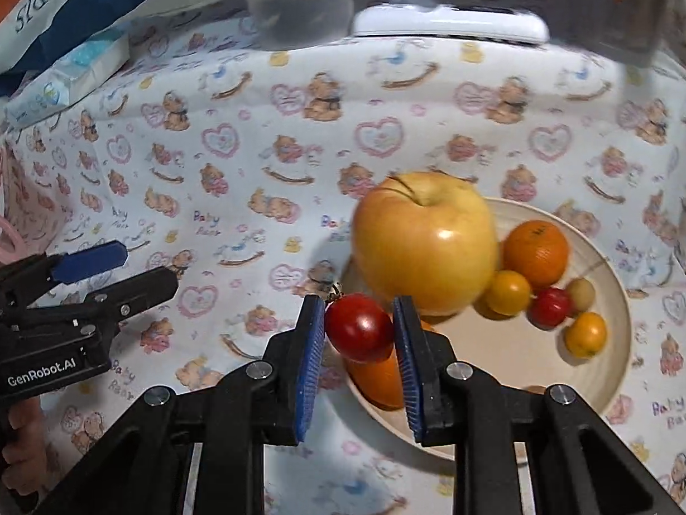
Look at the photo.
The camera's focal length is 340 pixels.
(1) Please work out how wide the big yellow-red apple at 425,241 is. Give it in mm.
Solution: 80 millimeters
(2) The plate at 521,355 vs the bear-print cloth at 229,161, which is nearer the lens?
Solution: The plate
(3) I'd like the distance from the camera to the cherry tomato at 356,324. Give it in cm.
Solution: 11.1 centimeters
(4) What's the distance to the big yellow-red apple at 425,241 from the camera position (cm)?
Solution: 17.0 centimeters
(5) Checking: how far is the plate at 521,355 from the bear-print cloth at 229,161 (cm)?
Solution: 26.6 centimeters
